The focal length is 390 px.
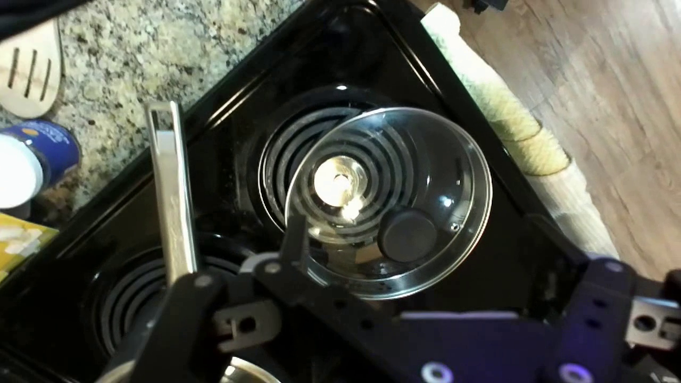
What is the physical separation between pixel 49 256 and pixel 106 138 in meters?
0.131

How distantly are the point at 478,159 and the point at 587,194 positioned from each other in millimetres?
236

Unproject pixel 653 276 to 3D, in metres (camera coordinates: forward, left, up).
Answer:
(1.722, -1.365, -0.371)

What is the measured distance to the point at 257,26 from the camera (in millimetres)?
392

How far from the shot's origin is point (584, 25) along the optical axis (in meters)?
1.300

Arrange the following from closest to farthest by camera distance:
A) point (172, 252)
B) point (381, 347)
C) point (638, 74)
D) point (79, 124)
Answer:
point (381, 347)
point (172, 252)
point (79, 124)
point (638, 74)

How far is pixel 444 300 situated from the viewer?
0.469 m

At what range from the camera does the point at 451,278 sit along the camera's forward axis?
459 millimetres

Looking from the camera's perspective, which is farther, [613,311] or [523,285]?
[523,285]

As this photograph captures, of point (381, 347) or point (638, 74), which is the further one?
point (638, 74)

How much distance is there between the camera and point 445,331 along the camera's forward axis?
92 mm

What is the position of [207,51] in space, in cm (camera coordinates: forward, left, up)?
(39.4, 13.7, 14.3)

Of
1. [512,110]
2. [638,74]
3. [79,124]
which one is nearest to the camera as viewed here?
[79,124]

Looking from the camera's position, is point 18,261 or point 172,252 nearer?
point 172,252

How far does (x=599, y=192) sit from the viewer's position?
60.51 inches

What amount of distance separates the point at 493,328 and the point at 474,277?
39.5 cm

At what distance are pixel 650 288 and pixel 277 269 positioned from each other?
10.9 cm

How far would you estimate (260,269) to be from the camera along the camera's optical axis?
0.114 meters

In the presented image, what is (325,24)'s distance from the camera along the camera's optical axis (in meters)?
0.343

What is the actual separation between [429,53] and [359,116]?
0.087 metres

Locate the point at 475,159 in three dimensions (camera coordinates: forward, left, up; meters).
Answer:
(0.385, -0.130, 0.033)

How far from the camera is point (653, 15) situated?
1318 mm

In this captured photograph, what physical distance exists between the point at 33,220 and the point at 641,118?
1787mm
